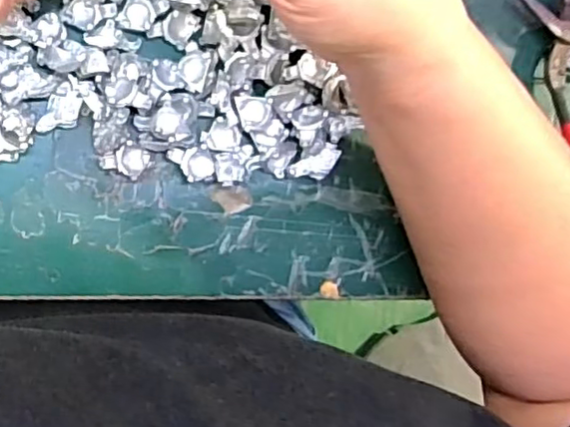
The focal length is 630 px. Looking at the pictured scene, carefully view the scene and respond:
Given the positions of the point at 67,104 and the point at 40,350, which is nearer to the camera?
the point at 40,350

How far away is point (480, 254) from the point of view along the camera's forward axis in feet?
0.913

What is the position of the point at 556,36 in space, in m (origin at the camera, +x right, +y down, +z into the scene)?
(0.126, -0.087, 0.347)

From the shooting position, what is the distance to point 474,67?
240mm

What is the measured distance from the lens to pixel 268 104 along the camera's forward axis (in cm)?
29.2

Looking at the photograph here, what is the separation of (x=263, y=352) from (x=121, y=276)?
80 millimetres

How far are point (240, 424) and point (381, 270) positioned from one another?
0.148 m

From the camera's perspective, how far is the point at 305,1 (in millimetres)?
207

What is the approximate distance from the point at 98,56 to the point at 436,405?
194 mm

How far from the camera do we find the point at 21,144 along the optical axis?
25.5 cm

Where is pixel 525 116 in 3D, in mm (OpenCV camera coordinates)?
(84, -37, 261)

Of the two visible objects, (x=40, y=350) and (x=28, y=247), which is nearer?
(x=40, y=350)

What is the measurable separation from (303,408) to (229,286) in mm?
95

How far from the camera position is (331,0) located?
20.6cm

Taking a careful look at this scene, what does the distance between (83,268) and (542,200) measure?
18.8 cm

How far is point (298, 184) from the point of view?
314 mm

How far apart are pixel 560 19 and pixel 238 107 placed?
173 mm

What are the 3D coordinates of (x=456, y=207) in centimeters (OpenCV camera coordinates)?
(6.2, -0.3, 26.9)

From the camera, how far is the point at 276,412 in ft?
0.715

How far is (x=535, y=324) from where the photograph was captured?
286 mm

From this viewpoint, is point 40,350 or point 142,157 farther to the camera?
point 142,157
